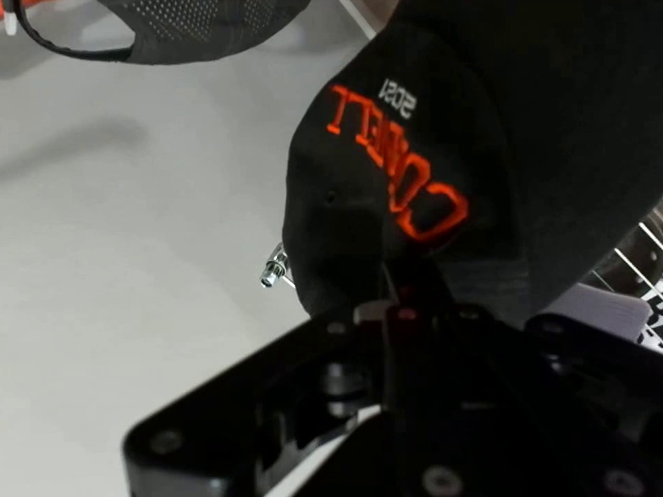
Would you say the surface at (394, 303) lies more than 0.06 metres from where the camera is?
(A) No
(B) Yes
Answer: B
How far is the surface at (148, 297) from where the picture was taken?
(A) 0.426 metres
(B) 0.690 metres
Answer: B
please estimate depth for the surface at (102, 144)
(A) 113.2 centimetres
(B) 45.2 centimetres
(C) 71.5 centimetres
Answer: C
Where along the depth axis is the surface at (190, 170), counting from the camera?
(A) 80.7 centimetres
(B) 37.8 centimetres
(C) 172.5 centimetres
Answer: A
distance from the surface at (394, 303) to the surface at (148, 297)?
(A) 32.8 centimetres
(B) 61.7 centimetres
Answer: B
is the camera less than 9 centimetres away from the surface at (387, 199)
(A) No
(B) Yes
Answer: A
